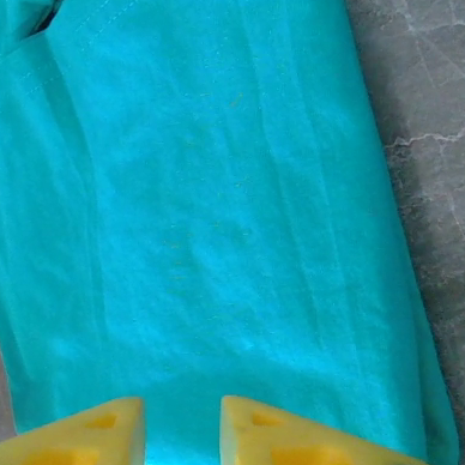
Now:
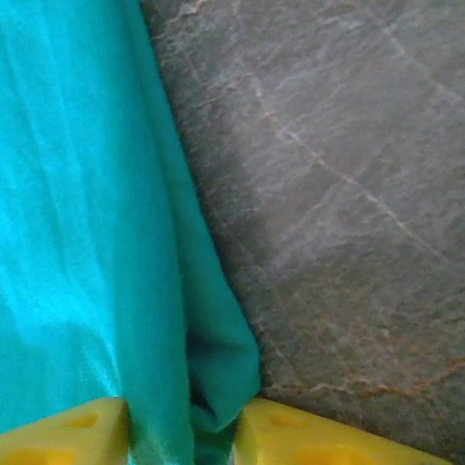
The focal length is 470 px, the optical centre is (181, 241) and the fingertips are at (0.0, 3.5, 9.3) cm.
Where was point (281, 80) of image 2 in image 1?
out of view
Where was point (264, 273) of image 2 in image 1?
[439, 329]
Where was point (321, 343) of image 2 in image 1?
out of view
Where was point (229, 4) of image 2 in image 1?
[436, 145]
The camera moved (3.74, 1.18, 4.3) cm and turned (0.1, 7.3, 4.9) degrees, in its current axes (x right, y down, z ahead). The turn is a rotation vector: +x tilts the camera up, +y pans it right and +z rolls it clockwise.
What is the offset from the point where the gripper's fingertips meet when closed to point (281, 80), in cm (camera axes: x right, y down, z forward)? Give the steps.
Same point in image 1: out of view, so can't triangulate
Depth by eye ~ 7.5 cm
Right of the camera = (x - centre x) * depth / focal length = (281 - 181) * 7.5 / 470 = 1.6 cm
Down from the camera = (y - centre y) * depth / focal length = (80 - 241) * 7.5 / 470 = -2.6 cm
Offset = (right, down, depth) - fingertips = (1.6, -2.6, 7.5) - (0.0, 3.5, 9.3) = (1.6, -6.1, -1.8) cm
Between the fingers? no
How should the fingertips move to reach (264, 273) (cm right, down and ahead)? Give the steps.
Same point in image 1: (439, 329)
Lens distortion: small
Without the rotation = (439, 329) rotated by (-0.1, -7.3, -4.9) degrees = (372, 306)
Parallax in x = 372 - 264 = 108 px
Pixels from centre = 372 - 181 = 191 px
Depth = (focal length * move right - pixels from centre * move ahead) / parallax = (470 * 3.74 - 191 * 4.3) / 108 = (1757.8 - 821.3) / 108 = 936.5 / 108 = 8.7 cm
Right of the camera = (x - centre x) * depth / focal length = (264 - 181) * 8.7 / 470 = 1.5 cm
Down from the camera = (y - centre y) * depth / focal length = (273 - 241) * 8.7 / 470 = 0.6 cm
Offset = (right, down, depth) - fingertips = (1.5, 0.6, 8.7) - (0.0, 3.5, 9.3) = (1.5, -2.9, -0.6) cm
Between the fingers? no
